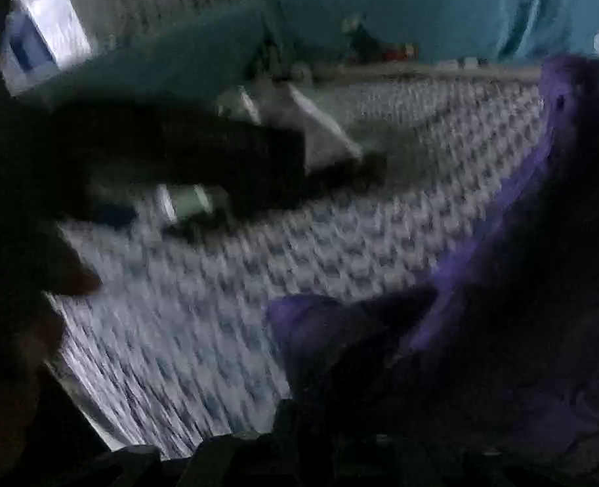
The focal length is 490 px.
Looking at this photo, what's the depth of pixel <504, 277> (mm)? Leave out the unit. 205
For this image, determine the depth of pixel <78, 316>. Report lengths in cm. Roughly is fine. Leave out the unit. 34
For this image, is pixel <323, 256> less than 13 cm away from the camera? no
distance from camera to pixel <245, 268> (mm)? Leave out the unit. 327
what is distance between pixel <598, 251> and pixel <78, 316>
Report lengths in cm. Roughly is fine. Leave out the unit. 34
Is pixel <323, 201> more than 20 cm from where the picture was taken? yes
